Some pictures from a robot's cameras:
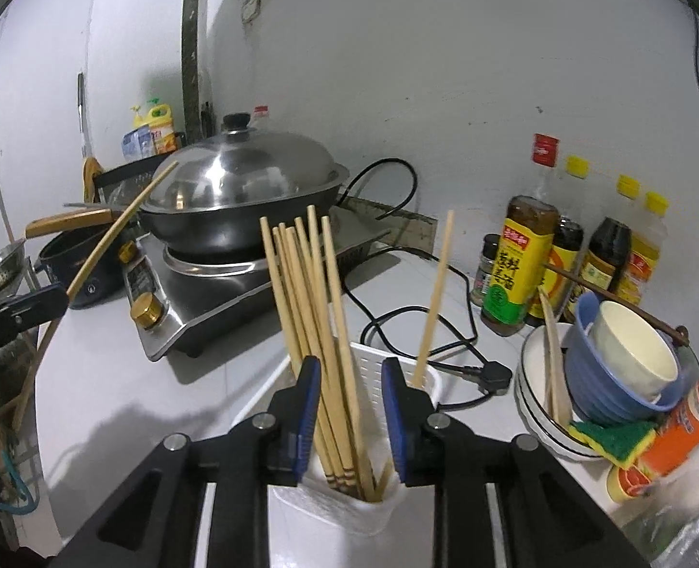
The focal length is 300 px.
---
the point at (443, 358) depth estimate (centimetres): 33.8
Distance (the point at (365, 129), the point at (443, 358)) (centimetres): 44.3
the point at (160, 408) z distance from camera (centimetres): 26.3
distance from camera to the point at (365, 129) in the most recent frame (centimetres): 52.6
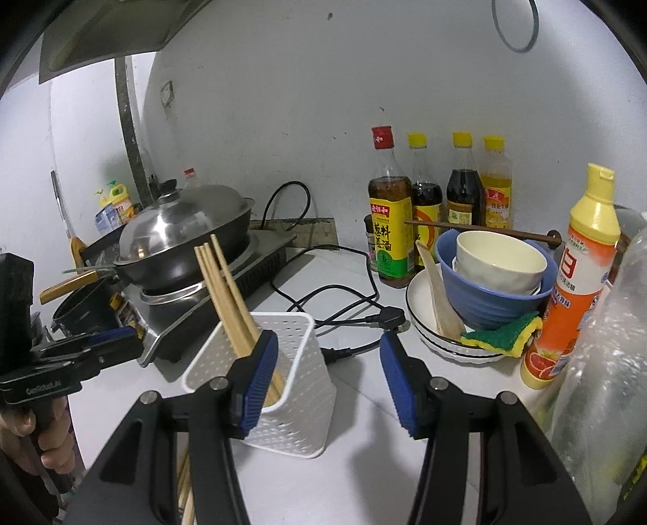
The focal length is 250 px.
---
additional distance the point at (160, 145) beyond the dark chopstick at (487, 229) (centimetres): 48.3
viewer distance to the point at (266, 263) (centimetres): 46.5
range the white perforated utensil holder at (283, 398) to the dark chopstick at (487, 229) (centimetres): 32.3
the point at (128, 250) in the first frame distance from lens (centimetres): 40.0
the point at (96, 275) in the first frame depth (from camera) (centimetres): 39.8
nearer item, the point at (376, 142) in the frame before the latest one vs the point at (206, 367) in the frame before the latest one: point at (206, 367) in the frame before the latest one
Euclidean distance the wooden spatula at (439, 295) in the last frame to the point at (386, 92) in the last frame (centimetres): 36.2
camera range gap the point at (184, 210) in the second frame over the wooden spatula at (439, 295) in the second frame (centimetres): 6.7
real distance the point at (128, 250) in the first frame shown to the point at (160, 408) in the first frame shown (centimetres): 29.1
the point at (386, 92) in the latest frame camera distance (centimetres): 35.7
